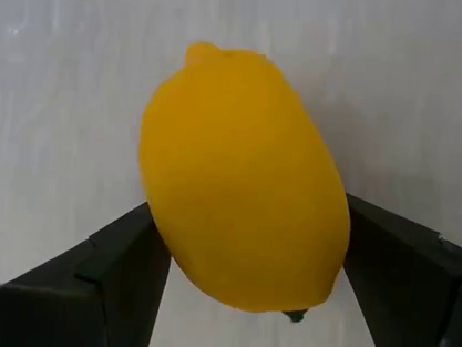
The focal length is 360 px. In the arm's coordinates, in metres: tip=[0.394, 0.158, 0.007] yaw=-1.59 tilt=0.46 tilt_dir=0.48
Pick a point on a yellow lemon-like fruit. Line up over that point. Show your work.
Yellow lemon-like fruit: at (245, 191)
Spot straight below the gripper: (257, 213)
Offset right in the picture ≈ 0.003 m
Offset up in the picture ≈ 0.009 m
Picture right, in the arm's axes = (cos(yaw), sin(yaw)) = (cos(-1.59), sin(-1.59)) = (-0.019, -1.000)
Picture up, in the arm's axes = (-sin(yaw), cos(yaw)) = (1.000, -0.019)
Move = offset right × picture right + offset up × picture up = 0.003 × (-0.019, -1.000) + 0.009 × (1.000, -0.019) = (0.009, -0.003) m
Target = tip + move = (0.394, 0.158) + (0.009, -0.003) = (0.403, 0.155) m
Length of the move = √(0.009² + (-0.003)²) = 0.009 m
Already lined up (within 0.02 m)? 0.009 < 0.02, so yes
